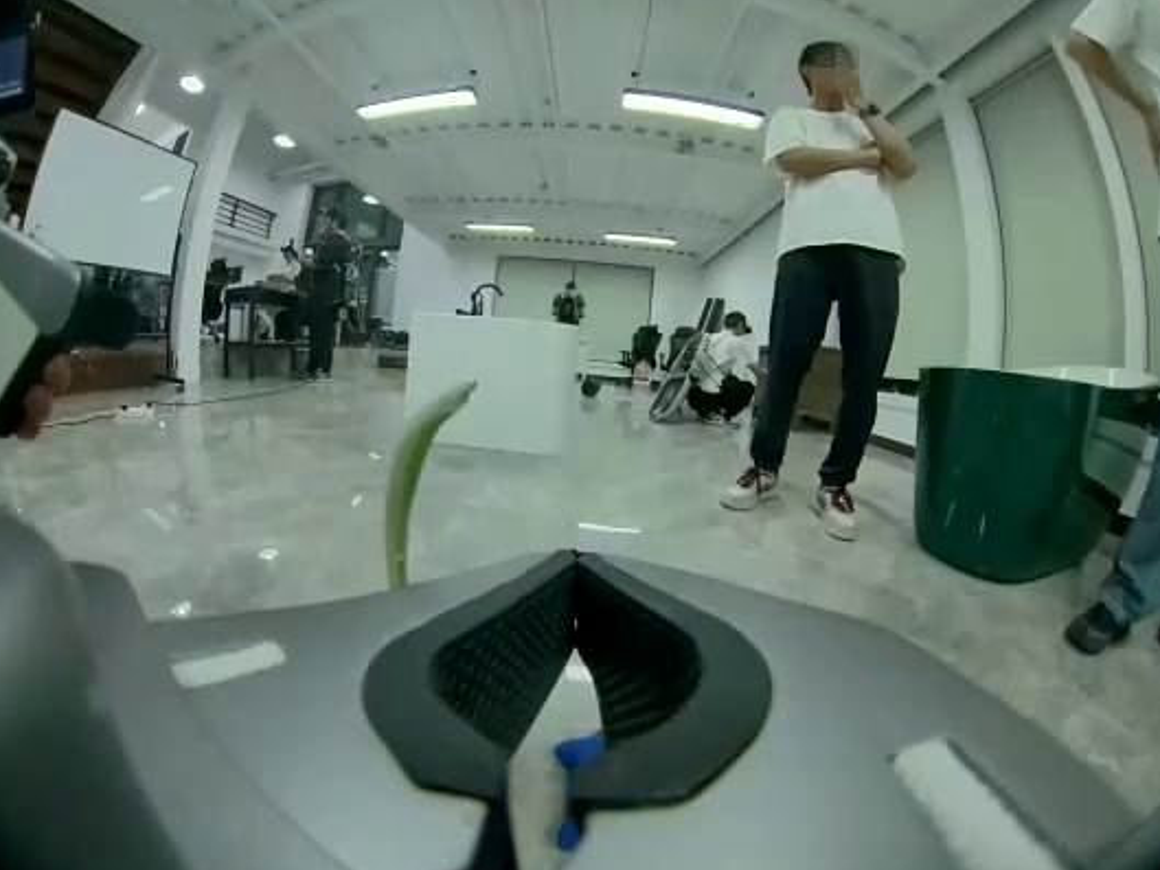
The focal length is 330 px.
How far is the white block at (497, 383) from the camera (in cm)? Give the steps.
Actual size ≈ 74.4 cm
Opposite edges: (406, 378), (577, 389)
Size in the image = √((577 - 406)² + (389 - 378)²) = 171 px
Depth = focal length × actual size / size in the image = 330 × 74.4 / 171 = 143.6 cm
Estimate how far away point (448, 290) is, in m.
5.243
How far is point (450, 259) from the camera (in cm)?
516.6
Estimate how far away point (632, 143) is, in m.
2.860
